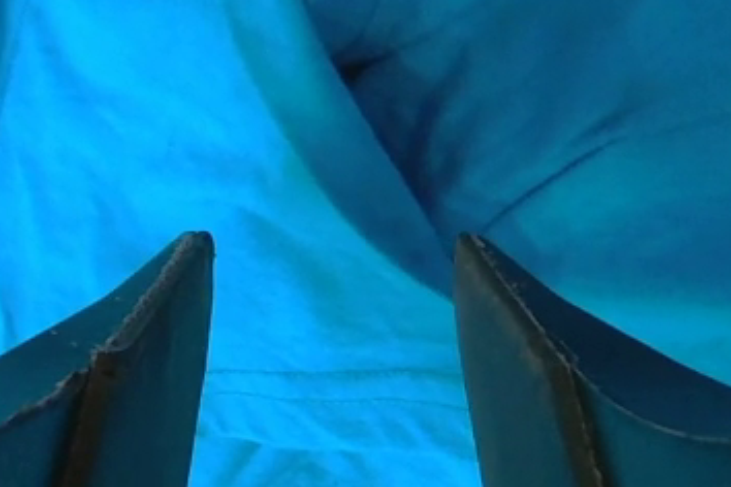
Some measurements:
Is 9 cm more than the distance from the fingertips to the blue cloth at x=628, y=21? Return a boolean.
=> True
